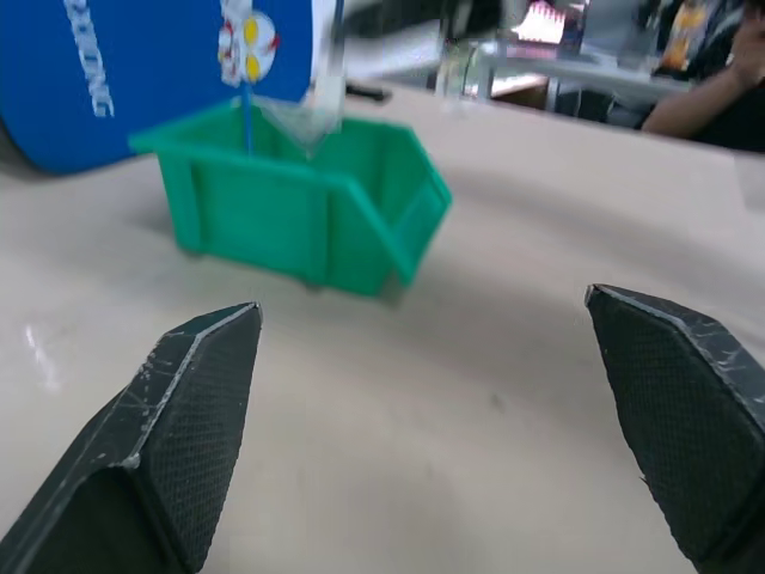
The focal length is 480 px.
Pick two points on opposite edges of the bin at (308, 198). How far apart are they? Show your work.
True span ≈ 18.0 cm
Edge pixels: (163, 178), (441, 218)
Apparent span = √((441 - 163)² + (218 - 178)²) = 281 px
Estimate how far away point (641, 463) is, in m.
0.082
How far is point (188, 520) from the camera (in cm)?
6.5
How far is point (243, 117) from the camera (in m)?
0.344
